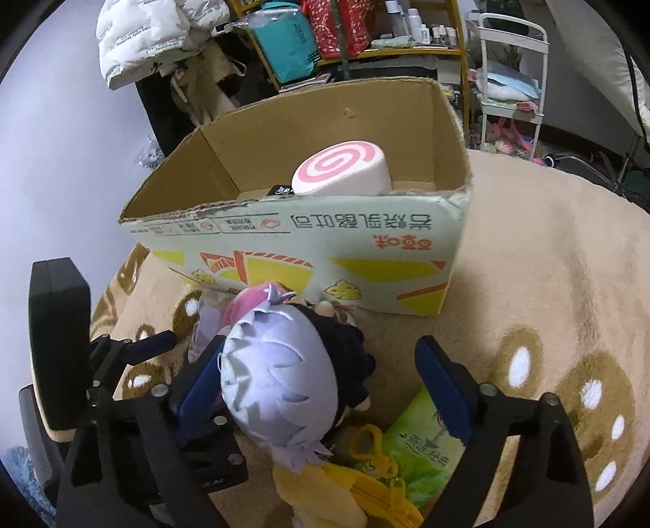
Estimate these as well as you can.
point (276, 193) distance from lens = 23.9 cm.
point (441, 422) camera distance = 10.6 cm.
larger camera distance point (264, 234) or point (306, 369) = Point (264, 234).
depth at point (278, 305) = 10.5 cm.
